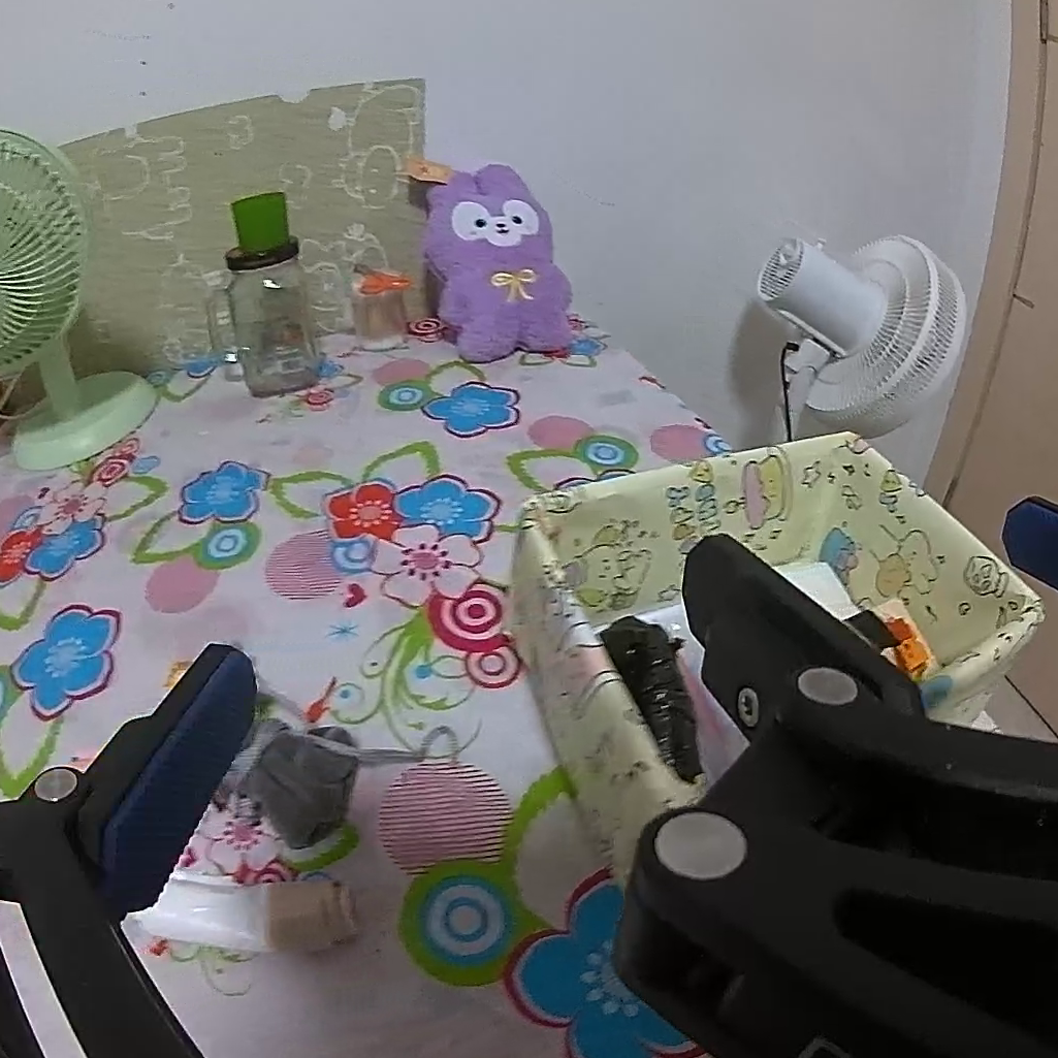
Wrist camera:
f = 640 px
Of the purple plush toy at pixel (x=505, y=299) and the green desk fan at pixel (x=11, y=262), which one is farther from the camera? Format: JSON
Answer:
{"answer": "purple plush toy"}
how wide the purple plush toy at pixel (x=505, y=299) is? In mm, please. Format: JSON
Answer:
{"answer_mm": 117}
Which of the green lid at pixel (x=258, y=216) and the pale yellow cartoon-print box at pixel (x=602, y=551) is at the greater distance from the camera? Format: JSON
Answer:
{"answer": "green lid"}
